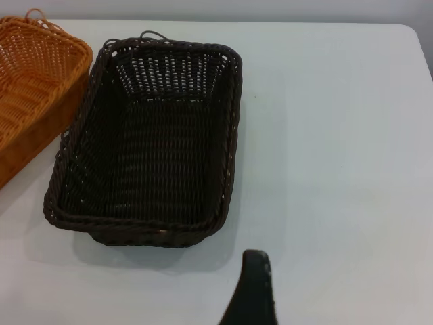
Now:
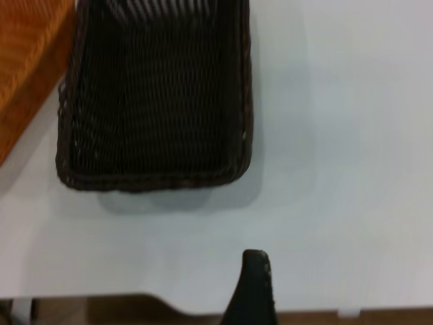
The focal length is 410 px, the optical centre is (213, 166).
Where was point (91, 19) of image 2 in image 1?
[102, 84]
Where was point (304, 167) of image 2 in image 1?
[275, 239]
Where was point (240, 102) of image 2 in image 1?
[223, 167]
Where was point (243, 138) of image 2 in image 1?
[222, 198]
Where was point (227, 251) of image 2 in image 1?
[192, 311]
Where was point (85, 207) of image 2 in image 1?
[60, 251]
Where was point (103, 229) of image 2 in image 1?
[74, 275]
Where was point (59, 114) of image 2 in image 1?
[57, 157]
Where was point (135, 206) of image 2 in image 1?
[109, 256]
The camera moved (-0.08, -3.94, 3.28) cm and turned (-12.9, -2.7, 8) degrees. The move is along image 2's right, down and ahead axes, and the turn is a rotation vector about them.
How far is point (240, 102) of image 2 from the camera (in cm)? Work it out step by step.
Match in image 1: (223, 167)
Lens distortion: small
Without the rotation = (223, 167) rotated by (12.9, 2.7, -8) degrees = (236, 70)
Shift in y = 70 - 102 = -32 px
Pixels from centre = 70 - 166 = -96 px
Depth = (focal length * move down - pixels from centre * move ahead) / shift = (410 * (-3.94) - (-96) * 3.28) / (-32) = (-1615.4 - (-314.88)) / (-32) = -1300.52 / (-32) = 40.6 cm
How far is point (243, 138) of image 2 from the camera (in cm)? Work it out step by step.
Match in image 1: (222, 198)
Lens distortion: small
Without the rotation = (222, 198) rotated by (12.9, 2.7, -8) degrees = (239, 102)
Shift in y = 102 - 138 = -36 px
Pixels from centre = 102 - 166 = -64 px
Depth = (focal length * move down - pixels from centre * move ahead) / shift = (410 * (-3.94) - (-64) * 3.28) / (-36) = (-1615.4 - (-209.92)) / (-36) = -1405.48 / (-36) = 39.0 cm
